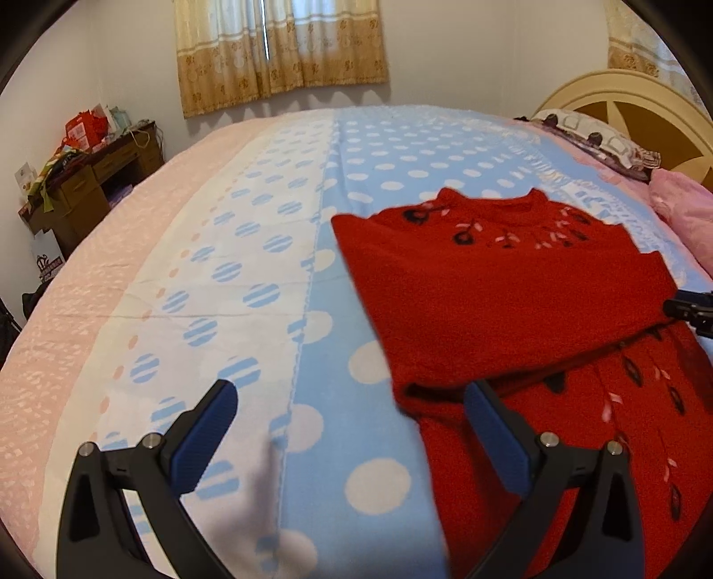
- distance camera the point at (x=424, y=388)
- 12.8 cm
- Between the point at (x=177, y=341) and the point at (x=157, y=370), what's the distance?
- 3.0 cm
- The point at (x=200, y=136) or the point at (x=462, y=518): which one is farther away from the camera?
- the point at (x=200, y=136)
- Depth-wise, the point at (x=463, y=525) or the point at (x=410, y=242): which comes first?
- the point at (x=463, y=525)
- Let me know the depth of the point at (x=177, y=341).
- 18.3 cm
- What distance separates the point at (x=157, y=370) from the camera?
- 16.3 cm
